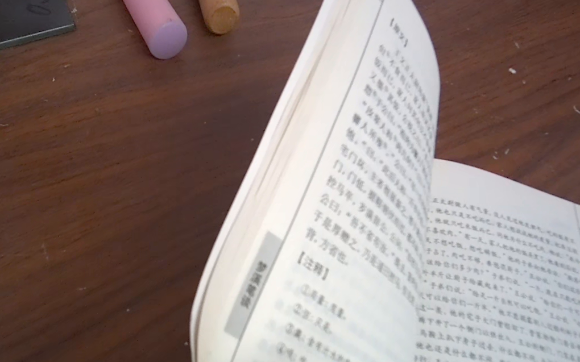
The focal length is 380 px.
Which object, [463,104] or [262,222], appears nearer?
[262,222]

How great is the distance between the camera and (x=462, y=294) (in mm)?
215

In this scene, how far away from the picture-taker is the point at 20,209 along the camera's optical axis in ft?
0.565

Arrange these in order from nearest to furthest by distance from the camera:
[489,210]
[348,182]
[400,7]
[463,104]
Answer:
[348,182] < [400,7] < [489,210] < [463,104]

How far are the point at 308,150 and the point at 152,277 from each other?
0.103 meters

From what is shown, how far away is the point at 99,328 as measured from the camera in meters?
0.160

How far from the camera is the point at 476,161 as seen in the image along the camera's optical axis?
10.27 inches

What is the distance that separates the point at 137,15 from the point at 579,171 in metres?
0.289

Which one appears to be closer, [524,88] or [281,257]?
[281,257]

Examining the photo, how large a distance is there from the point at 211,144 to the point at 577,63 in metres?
0.277

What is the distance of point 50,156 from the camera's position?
18.9cm

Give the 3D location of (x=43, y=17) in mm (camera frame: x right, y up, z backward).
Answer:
(-158, 99, -223)

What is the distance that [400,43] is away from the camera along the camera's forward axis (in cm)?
16.3

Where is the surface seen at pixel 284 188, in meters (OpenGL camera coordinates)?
(-0.003, -0.003, -0.117)

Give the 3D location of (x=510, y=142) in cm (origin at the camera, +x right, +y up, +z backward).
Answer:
(13.4, 2.2, -27.6)

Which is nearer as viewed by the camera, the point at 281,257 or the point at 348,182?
the point at 281,257

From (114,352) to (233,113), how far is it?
0.140m

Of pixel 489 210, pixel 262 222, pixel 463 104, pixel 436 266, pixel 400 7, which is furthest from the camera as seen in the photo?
pixel 463 104

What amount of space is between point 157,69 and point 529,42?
0.271 metres

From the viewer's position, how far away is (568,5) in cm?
36.0

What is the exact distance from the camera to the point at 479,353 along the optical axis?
0.203 m

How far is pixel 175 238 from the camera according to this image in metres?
0.188

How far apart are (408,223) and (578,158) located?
18.7 cm
